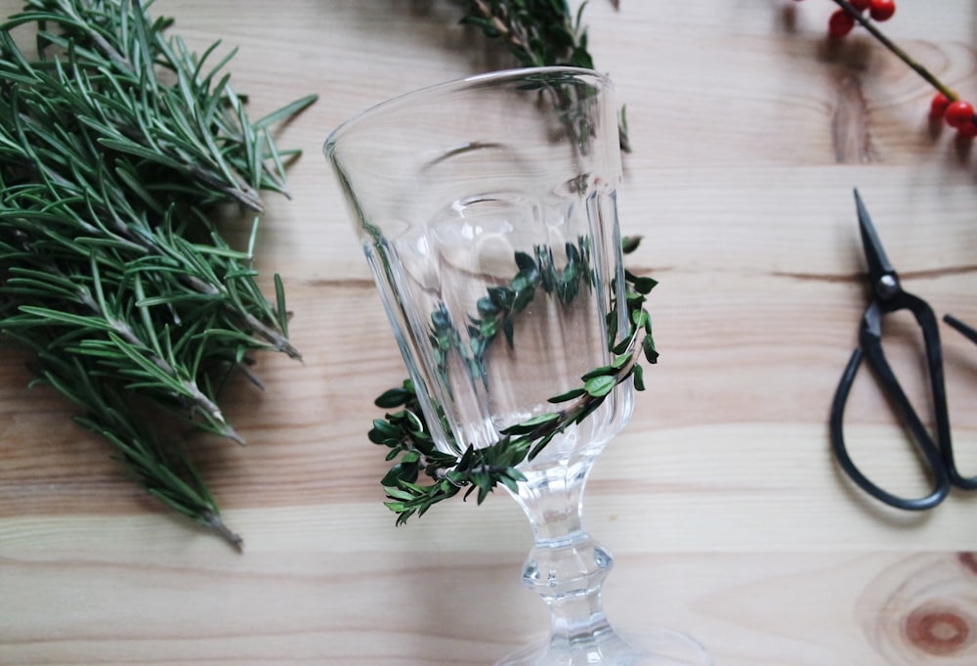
the glass stem @ column 564, row 554 distance from lens: 38 cm
proximity winner the thyme sprig @ column 515, row 436 vs the scissor handle @ column 900, row 403: The thyme sprig
longest side of the scissor handle @ column 900, row 403: 8 cm
gripper opening for the scissor handle @ column 900, row 403: 4 cm
larger of pair the glass stem @ column 564, row 554 and the glass rim @ column 453, row 86: The glass rim
